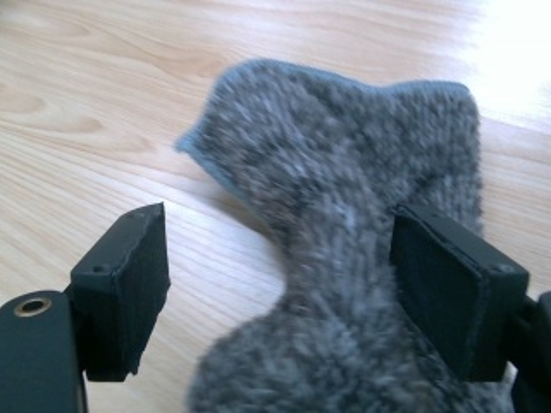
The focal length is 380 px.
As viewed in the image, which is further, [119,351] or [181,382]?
[181,382]

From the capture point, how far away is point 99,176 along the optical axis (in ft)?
0.600

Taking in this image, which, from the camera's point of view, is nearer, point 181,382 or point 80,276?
point 80,276

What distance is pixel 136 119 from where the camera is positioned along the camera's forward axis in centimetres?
19.9

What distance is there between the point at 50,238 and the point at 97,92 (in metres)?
0.095

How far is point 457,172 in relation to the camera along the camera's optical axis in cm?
14.3

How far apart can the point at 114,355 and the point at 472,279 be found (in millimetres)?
69

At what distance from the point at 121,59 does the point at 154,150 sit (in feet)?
0.268

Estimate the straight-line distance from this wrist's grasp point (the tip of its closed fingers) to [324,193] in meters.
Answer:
0.026

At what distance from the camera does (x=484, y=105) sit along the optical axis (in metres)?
0.174

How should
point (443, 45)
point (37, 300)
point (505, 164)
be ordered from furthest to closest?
point (443, 45), point (505, 164), point (37, 300)

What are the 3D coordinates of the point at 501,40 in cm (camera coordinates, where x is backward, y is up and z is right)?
(-19.2, 8.2, 11.1)

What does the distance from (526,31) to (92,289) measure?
8.87 inches

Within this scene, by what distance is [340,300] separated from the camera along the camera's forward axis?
0.322 feet

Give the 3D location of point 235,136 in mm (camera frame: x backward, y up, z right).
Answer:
(-149, 28, -16)

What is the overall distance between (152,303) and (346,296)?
49 mm

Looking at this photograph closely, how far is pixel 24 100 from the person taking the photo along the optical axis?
220 millimetres

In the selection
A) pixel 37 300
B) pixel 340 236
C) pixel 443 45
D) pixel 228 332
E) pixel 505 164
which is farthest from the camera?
pixel 443 45

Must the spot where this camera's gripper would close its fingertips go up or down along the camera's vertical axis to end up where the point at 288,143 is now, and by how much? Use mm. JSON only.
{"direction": "up", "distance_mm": 30}

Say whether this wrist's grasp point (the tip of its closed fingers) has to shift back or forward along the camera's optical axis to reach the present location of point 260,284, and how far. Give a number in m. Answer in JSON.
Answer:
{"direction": "forward", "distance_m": 0.034}

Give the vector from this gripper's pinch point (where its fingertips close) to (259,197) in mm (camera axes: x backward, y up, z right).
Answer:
(-33, 10, -7)

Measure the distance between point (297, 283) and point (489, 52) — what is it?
15.9cm

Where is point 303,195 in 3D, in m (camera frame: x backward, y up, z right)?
(-0.134, 0.004, 0.010)

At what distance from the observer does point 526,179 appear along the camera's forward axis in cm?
15.5

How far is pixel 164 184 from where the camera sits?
17.5 cm

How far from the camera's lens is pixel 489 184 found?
154 millimetres

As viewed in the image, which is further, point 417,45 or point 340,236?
point 417,45
